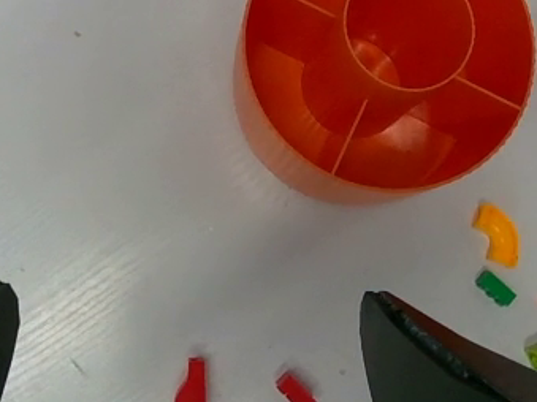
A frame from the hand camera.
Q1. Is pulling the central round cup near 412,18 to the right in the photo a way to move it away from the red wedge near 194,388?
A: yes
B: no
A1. A: yes

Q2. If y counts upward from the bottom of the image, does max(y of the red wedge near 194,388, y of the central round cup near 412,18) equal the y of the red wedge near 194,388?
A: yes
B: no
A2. B: no

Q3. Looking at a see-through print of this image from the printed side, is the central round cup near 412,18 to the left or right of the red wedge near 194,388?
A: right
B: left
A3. A: right

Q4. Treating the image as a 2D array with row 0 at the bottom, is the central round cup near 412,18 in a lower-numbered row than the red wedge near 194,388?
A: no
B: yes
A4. A: no

